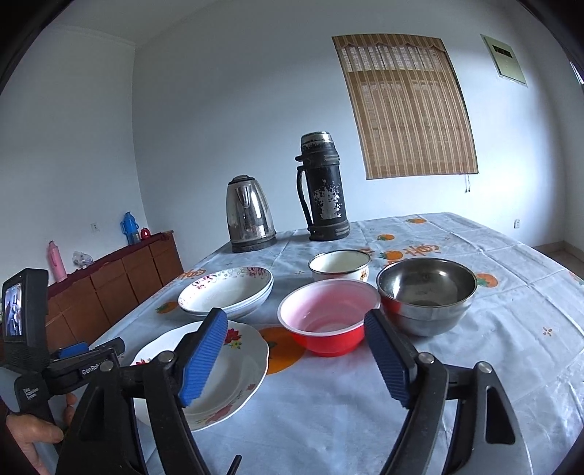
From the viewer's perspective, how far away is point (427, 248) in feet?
1.53

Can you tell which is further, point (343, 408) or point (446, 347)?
point (446, 347)

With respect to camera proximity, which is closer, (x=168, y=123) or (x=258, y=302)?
(x=258, y=302)

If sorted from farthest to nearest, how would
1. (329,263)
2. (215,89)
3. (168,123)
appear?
(168,123) → (215,89) → (329,263)

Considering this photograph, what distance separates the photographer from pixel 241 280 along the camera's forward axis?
0.44m

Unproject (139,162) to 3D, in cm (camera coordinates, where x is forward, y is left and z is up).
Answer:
(218.5, 196.8, 112.7)

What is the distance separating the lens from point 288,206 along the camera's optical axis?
2.01m

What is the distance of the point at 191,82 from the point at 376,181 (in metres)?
2.24

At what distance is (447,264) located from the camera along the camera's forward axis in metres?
0.25

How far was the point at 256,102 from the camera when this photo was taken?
174.1 centimetres

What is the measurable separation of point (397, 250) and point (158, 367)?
52.4cm

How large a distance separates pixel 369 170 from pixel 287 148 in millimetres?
747

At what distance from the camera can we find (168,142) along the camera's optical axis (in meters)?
2.02

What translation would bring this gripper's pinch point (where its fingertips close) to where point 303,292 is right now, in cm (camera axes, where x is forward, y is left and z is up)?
(16.1, -1.0, -1.7)

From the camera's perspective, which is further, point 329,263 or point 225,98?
point 225,98

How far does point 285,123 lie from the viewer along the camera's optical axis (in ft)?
5.79

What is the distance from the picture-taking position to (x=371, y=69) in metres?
1.47

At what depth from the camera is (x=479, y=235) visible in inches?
18.38

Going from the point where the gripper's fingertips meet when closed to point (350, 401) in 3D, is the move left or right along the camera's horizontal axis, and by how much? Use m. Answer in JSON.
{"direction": "right", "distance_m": 0.049}

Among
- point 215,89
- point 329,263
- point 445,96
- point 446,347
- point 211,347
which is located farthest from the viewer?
point 215,89

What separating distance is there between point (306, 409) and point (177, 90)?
114.26 inches

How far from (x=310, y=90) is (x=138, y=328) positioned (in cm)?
208.4

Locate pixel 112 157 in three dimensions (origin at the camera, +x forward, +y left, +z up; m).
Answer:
(1.832, 2.152, 1.120)

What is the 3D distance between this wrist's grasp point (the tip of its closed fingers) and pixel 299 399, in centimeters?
11.3

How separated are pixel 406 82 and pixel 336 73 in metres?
0.66

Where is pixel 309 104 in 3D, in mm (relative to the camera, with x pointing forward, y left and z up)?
(1672, -136, 1294)

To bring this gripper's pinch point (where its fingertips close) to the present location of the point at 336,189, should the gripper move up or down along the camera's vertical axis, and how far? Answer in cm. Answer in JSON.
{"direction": "up", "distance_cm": 22.0}
